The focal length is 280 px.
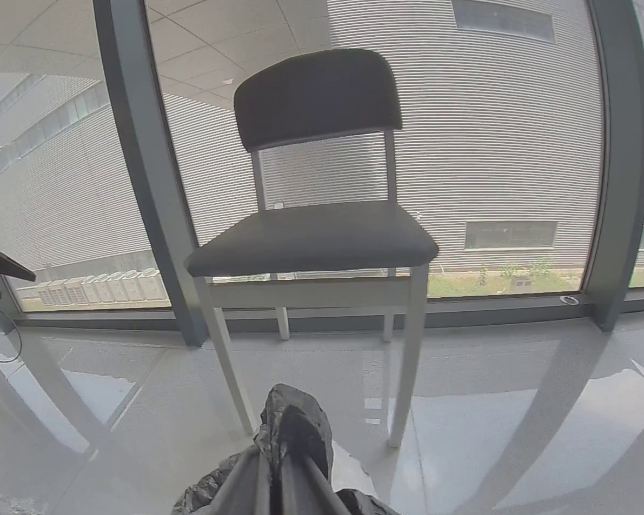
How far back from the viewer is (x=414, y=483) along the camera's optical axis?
426mm

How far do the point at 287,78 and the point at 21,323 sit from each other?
6.023ft

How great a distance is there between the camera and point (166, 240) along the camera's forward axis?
726 mm

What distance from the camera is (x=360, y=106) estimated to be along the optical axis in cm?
61.1

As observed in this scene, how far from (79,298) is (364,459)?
132.5cm

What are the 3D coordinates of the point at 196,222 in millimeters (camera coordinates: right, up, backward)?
(-411, 123, -870)

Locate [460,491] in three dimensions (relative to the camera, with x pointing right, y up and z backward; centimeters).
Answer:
(28.0, -41.5, -39.6)

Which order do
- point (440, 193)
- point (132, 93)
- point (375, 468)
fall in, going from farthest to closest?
point (440, 193), point (132, 93), point (375, 468)

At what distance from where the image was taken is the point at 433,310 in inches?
34.62

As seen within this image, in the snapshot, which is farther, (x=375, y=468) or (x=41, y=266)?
(x=41, y=266)

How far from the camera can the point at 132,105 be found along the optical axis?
1.978ft

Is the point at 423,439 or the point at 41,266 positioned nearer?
the point at 423,439

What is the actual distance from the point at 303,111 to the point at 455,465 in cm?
81.8

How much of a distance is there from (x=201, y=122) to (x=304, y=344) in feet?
2.466

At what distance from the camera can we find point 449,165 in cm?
80.8

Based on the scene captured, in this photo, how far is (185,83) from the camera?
28.26 inches

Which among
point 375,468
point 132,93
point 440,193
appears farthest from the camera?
point 440,193

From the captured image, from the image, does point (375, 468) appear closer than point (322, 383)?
Yes

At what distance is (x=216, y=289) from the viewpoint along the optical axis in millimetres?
429

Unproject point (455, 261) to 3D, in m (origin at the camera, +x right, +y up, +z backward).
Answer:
(0.437, -0.005, -0.899)

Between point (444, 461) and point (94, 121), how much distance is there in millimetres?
1380

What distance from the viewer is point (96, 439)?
489 millimetres

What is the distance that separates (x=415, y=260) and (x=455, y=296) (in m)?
0.689
